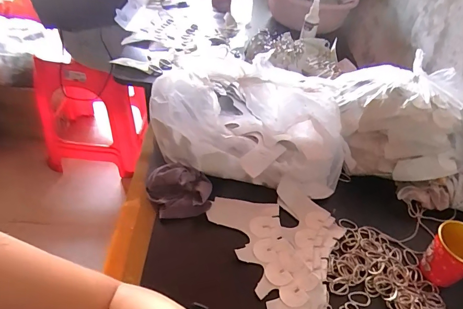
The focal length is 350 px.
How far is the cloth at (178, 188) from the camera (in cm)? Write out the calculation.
Edges: (146, 189), (212, 189)
Actual size ~ 9.7 cm
Apparent size = 212 - 146 = 66 px
Depth = focal length * actual size / apparent size = 350 * 9.7 / 66 = 51.4 cm
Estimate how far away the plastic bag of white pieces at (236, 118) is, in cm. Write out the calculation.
Edges: (150, 98), (344, 142)
Actual size ~ 32.9 cm
Apparent size = sqrt((344 - 150)**2 + (142 - 98)**2) = 199 px
Depth = focal length * actual size / apparent size = 350 * 32.9 / 199 = 57.9 cm
